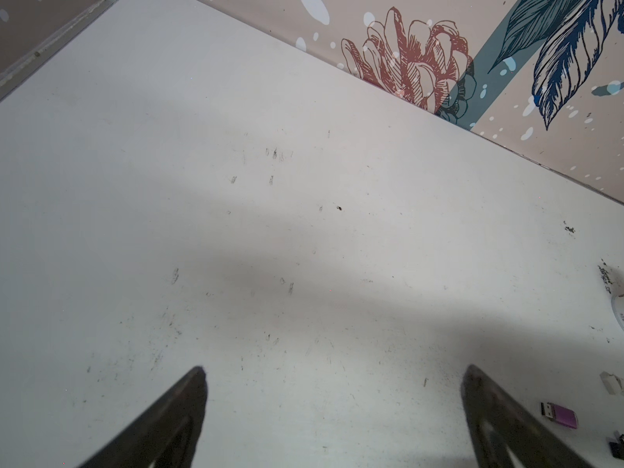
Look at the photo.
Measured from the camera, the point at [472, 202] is 39.2 cm away.
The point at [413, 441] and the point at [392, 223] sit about 20.9 cm from each other.
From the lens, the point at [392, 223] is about 32.6 cm away.
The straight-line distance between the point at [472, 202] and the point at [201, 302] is 39.4 cm.
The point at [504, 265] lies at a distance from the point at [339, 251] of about 25.6 cm.
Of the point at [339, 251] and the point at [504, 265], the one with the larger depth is the point at [504, 265].
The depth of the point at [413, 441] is 22.8 cm.
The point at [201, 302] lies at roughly 22.8 cm from the camera.
